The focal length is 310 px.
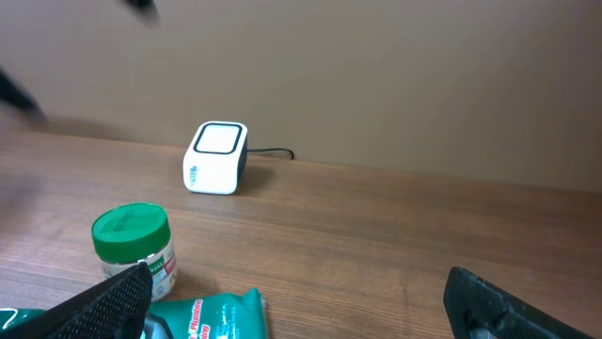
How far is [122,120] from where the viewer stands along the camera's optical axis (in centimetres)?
68.5

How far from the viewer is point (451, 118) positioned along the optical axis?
55.6cm

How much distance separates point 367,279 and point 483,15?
0.45m

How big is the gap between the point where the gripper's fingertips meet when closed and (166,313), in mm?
224

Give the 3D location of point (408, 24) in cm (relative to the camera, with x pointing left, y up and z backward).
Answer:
(-18.4, 24.0, -50.4)

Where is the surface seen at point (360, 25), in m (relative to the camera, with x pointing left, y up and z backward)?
(-0.107, 0.243, -0.518)

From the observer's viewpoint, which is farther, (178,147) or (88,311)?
(178,147)

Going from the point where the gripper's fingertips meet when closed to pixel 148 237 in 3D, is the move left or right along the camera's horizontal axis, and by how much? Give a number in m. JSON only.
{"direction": "left", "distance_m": 0.131}

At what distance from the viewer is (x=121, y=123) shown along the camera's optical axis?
68.9 centimetres

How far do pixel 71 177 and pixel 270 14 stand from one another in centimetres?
45.5

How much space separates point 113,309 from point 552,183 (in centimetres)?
72.7

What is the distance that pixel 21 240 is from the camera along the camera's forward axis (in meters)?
0.38

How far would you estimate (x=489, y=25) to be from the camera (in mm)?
484

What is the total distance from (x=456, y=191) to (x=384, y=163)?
0.466 feet

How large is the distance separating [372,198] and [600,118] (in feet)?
1.35

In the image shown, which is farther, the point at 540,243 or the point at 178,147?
the point at 178,147

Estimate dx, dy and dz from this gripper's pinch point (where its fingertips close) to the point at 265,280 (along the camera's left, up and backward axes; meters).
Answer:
(0.036, -0.090, -0.246)

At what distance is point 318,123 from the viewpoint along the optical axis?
23.92 inches

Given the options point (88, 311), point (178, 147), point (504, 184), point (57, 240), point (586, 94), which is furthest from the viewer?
point (178, 147)

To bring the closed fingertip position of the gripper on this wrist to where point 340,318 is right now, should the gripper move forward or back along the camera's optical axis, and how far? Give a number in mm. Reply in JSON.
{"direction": "forward", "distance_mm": 204}

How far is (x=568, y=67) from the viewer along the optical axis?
0.49 metres

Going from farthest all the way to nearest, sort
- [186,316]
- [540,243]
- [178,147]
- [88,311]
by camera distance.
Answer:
[178,147] > [540,243] > [186,316] > [88,311]

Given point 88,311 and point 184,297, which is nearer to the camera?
point 88,311

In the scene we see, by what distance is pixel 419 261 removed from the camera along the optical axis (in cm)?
37.9

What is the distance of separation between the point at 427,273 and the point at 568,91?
1.364ft

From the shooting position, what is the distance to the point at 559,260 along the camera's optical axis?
1.280 feet

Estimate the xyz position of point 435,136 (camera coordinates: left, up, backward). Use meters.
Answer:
(-0.259, 0.061, -0.576)
